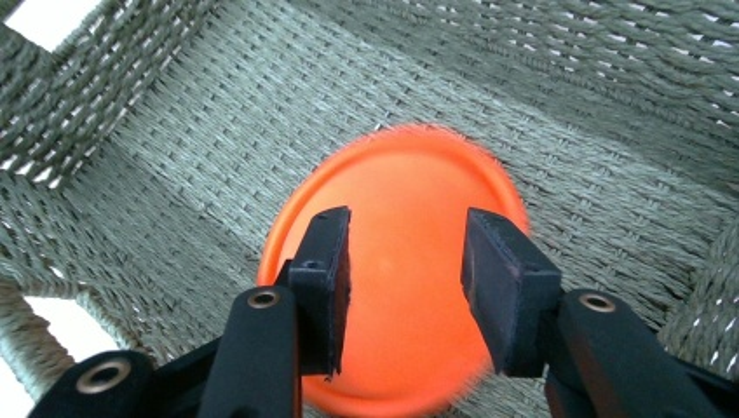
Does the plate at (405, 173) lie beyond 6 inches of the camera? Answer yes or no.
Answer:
yes
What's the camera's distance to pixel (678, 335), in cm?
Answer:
16.9
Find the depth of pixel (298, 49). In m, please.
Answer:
0.283
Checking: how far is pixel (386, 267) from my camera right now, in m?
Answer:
0.207
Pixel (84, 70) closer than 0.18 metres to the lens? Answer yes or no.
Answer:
no
